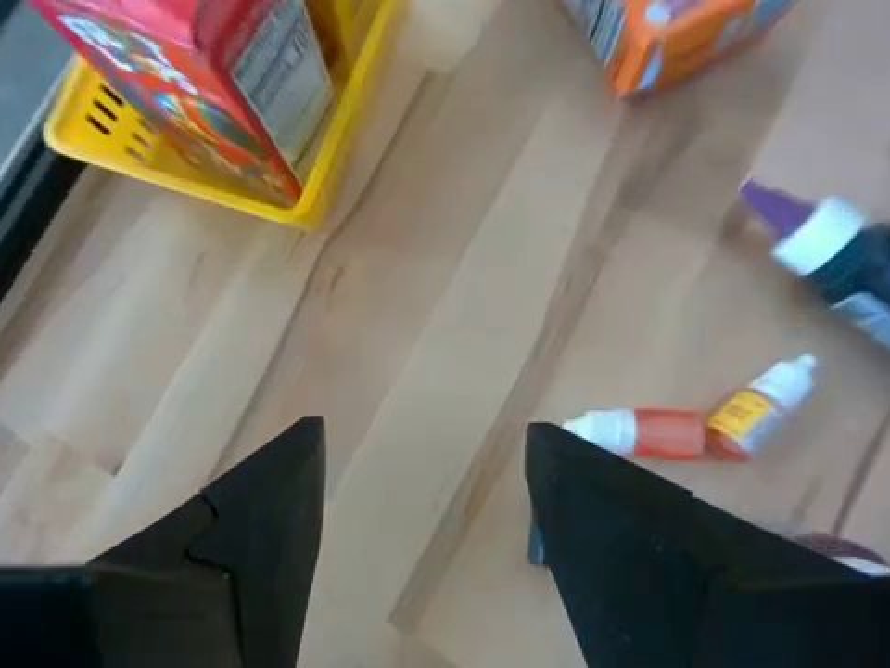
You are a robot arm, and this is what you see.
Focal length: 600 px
- How far do I need to slide sideways to line up with the orange box at x=657, y=38? [cm] Positive means right.
= +9.7
- Along the gripper frame's vertical axis, how far is the orange box at x=657, y=38 from where the gripper points? [cm] Use signs: + is up.
= +8.5
- How far sideways must you move the gripper to be aligned with the white cap at x=835, y=223? [cm] Use signs: + is right.
= +15.7
- Estimate how much forward motion is left before the fingertips come level with the orange box at x=657, y=38. [cm]
= 15.4
- I need the approach-axis distance from the fingertips to the white cap at x=835, y=223. [cm]
= 12.1
